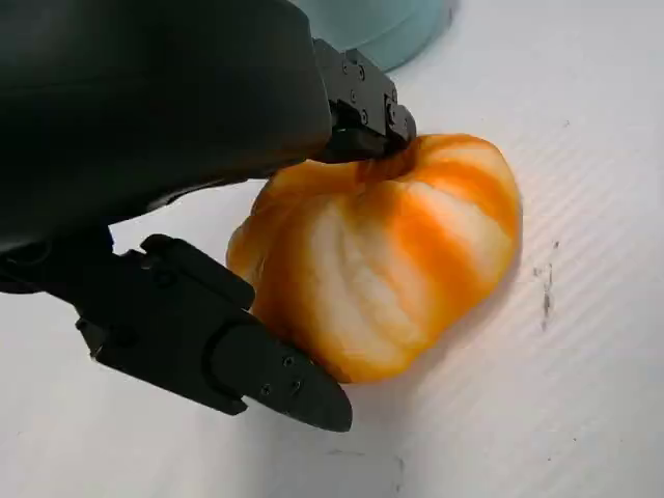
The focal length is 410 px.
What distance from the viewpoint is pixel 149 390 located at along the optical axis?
19.8 centimetres

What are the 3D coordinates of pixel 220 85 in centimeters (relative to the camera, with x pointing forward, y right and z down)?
(6.6, -1.9, -2.7)

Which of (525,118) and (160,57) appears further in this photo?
(525,118)

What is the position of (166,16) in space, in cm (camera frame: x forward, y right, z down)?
(6.1, -2.6, -3.6)

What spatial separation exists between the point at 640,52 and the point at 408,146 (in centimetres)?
9.1

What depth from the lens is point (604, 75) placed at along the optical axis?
0.150 metres

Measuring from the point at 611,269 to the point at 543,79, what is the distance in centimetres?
8.5

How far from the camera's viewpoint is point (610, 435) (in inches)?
4.08

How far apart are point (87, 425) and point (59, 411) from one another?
3.2cm

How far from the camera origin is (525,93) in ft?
0.536

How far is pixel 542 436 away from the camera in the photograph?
0.364ft

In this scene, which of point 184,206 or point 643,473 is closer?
point 643,473

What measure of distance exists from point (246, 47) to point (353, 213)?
61 mm

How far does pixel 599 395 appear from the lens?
0.108m

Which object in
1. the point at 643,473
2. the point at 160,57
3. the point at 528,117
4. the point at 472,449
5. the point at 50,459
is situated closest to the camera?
the point at 160,57

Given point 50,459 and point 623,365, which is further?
point 50,459

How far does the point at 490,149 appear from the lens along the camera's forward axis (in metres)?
0.137

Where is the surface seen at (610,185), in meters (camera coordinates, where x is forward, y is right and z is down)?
(0.131, 0.088, -0.021)

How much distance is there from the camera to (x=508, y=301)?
5.17 inches

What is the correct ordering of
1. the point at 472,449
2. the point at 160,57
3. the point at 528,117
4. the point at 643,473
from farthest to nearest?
1. the point at 528,117
2. the point at 472,449
3. the point at 643,473
4. the point at 160,57

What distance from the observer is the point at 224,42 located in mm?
67

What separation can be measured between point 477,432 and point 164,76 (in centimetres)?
12.0

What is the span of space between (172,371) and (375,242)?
0.208 ft
